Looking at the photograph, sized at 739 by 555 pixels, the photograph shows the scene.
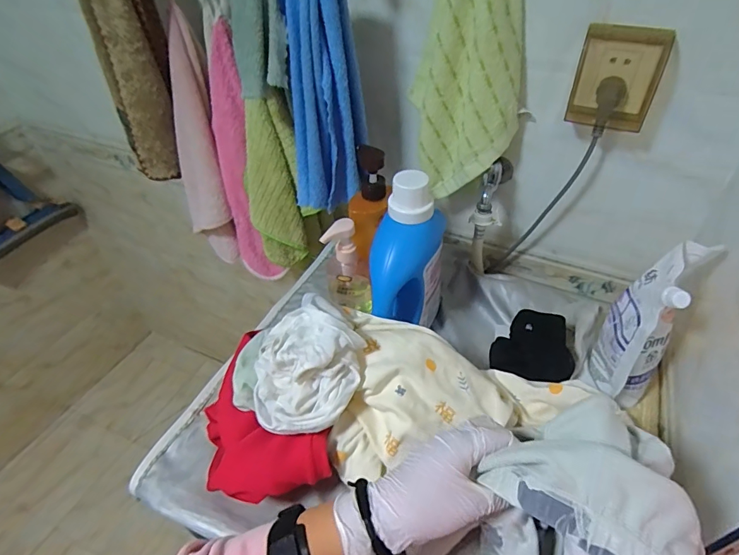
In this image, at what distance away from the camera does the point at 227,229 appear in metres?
0.919

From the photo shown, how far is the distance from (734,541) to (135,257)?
168.8 centimetres

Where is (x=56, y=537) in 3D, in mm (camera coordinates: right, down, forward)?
(-945, 787, 1379)

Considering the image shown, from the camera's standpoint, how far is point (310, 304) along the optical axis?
0.532 meters

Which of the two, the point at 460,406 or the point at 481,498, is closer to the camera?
the point at 481,498

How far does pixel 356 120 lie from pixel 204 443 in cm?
49.4

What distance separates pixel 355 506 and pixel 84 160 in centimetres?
134.7

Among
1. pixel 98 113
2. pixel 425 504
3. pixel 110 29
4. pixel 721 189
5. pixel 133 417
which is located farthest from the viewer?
pixel 133 417

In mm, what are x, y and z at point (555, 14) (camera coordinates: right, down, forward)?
(244, -345, 536)

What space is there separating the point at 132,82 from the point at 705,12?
0.838 metres

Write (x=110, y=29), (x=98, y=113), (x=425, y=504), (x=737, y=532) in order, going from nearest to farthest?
1. (x=425, y=504)
2. (x=737, y=532)
3. (x=110, y=29)
4. (x=98, y=113)

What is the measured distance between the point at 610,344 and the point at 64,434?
6.129ft

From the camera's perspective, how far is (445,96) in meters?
0.610

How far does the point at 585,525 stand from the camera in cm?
26.5

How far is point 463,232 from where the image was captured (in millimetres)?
842

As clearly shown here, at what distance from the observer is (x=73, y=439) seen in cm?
160.1

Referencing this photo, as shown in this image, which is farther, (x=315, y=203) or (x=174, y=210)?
(x=174, y=210)

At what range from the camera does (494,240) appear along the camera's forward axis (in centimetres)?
80.6

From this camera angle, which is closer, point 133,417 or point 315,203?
point 315,203

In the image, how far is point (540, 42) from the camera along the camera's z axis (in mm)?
565

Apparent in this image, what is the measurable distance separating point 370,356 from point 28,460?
1.676 metres

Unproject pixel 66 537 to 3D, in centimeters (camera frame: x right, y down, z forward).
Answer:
(-91.6, 78.8, 137.9)

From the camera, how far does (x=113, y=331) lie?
1.734 m
